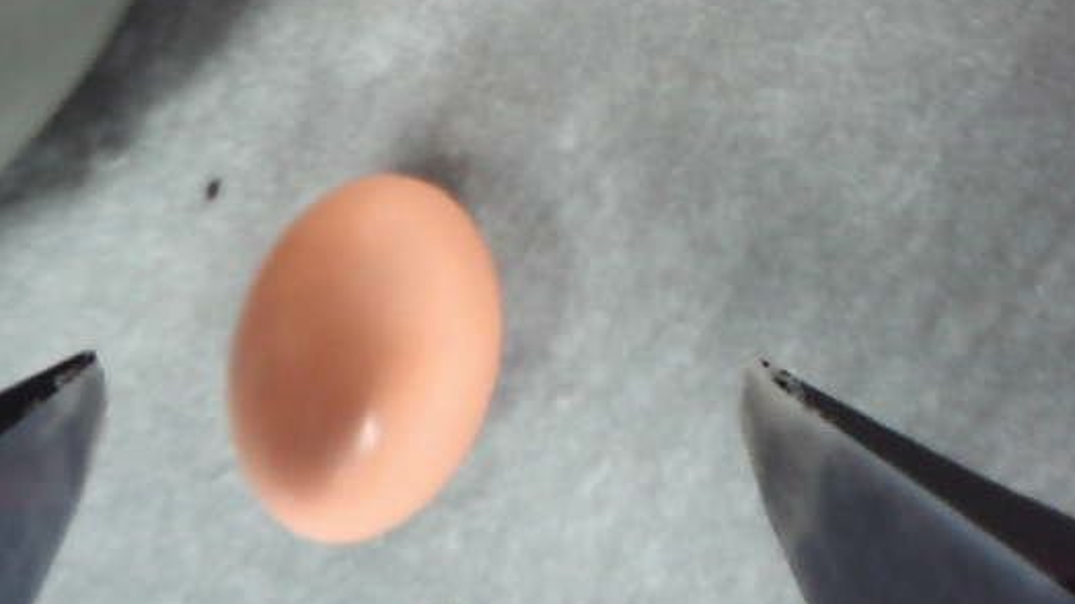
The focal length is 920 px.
- More than 20 millimeters wide: is that true of the egg? Reply YES or NO.
- YES
